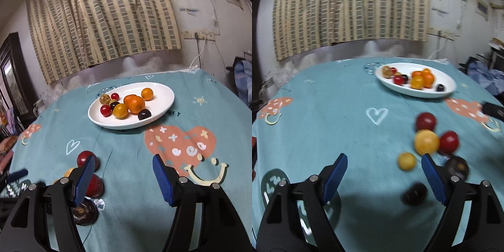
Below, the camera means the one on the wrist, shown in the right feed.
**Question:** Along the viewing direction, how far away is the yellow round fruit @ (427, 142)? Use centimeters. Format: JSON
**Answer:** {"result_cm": 15.7}

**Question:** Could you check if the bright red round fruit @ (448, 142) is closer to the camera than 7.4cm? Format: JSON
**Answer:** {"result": false}

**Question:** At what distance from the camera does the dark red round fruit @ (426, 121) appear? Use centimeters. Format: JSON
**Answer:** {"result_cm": 18.2}

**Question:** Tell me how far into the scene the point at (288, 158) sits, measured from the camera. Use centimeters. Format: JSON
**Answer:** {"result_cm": 16.2}

